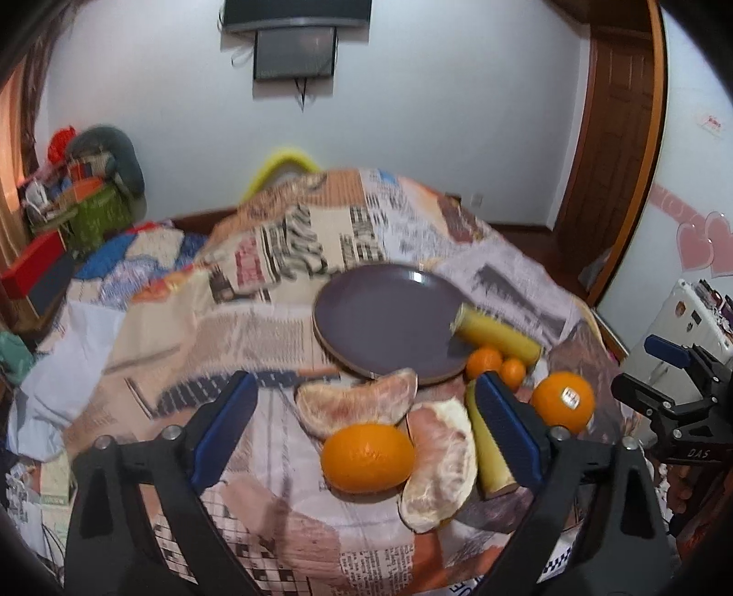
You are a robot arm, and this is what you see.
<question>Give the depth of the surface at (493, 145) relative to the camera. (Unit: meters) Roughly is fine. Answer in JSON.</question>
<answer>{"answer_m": 1.55}</answer>
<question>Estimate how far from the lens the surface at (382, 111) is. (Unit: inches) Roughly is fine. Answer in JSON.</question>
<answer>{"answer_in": 51}</answer>
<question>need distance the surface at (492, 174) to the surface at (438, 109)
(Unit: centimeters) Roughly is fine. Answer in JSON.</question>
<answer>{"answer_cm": 62}</answer>
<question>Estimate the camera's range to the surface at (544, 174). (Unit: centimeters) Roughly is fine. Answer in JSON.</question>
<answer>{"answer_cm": 177}</answer>
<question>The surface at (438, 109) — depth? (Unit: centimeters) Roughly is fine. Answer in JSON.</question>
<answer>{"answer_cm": 134}</answer>
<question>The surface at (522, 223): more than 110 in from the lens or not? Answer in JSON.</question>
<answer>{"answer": false}</answer>
